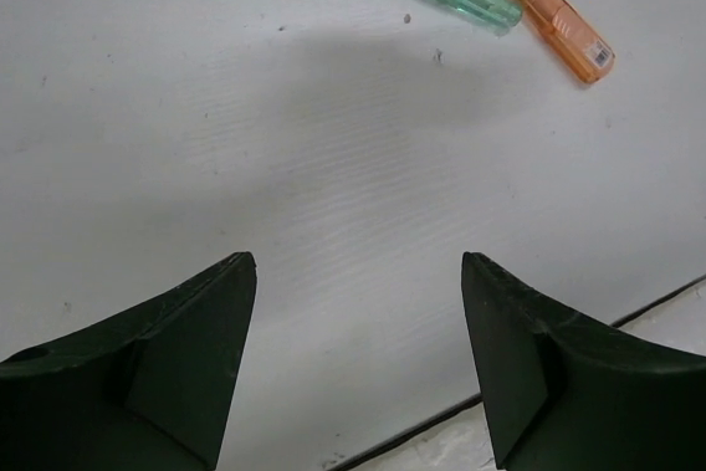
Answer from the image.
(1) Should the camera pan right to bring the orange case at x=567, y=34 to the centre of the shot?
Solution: yes
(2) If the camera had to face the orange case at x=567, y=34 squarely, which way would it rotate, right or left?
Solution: right
